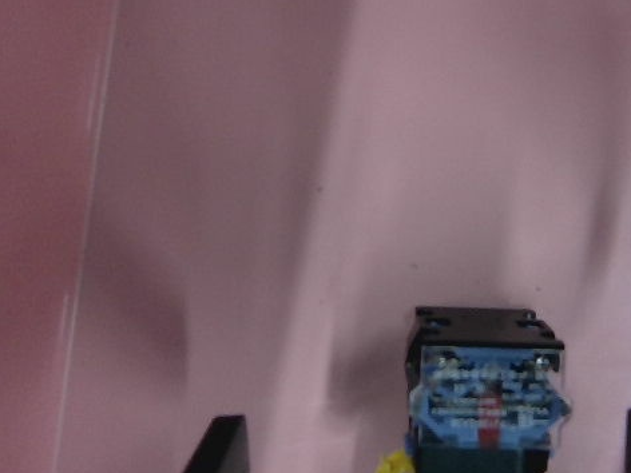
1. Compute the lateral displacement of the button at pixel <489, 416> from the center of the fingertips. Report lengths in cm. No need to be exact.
Right 1 centimeter
